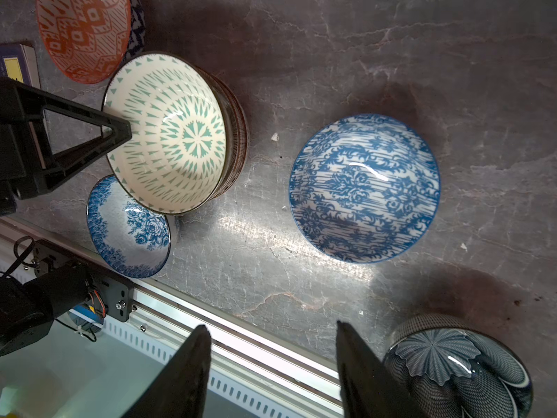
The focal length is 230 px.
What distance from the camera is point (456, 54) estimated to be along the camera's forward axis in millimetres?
209

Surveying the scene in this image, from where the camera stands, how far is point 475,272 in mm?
247

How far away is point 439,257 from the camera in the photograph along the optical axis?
0.251 m

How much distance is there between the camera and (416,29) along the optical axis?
0.211 m

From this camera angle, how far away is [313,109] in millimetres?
244

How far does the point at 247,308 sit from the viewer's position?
321 millimetres

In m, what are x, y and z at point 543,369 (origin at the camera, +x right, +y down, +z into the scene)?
(0.271, 0.153, 0.254)

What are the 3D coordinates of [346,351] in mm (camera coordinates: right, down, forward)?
(24, 47, 85)

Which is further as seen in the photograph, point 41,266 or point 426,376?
point 41,266

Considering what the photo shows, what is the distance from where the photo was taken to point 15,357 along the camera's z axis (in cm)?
48.0

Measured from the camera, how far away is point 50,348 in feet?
1.454

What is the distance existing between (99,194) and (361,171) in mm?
301

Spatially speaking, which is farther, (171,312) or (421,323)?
(171,312)

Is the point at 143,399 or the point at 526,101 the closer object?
the point at 143,399

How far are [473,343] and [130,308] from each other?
17.53 inches

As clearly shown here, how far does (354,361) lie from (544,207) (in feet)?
0.864

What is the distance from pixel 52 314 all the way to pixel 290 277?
32.6 centimetres

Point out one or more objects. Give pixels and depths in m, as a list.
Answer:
- floral bowl [132, 224]: 0.313 m
- cream lattice bowl [171, 137]: 0.229 m
- orange bowl [80, 36]: 0.258 m
- blue-white bowl [364, 185]: 0.242 m
- dark flower bowl [446, 366]: 0.260 m
